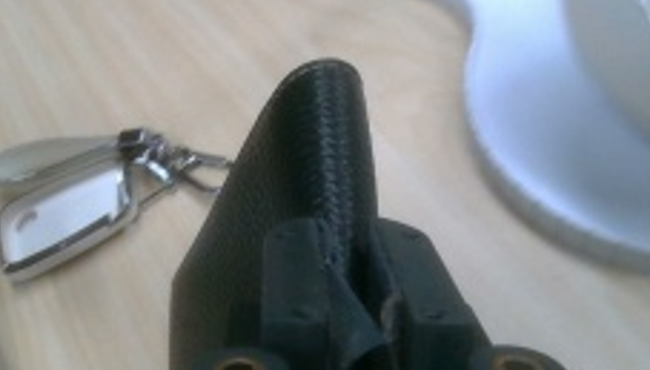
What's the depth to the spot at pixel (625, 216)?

21.8 cm

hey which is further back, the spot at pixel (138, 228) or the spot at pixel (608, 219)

the spot at pixel (138, 228)

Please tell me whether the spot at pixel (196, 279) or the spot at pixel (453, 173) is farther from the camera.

the spot at pixel (453, 173)

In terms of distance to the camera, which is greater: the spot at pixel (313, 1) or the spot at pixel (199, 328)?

the spot at pixel (313, 1)

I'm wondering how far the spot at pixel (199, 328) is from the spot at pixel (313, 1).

21.7 cm

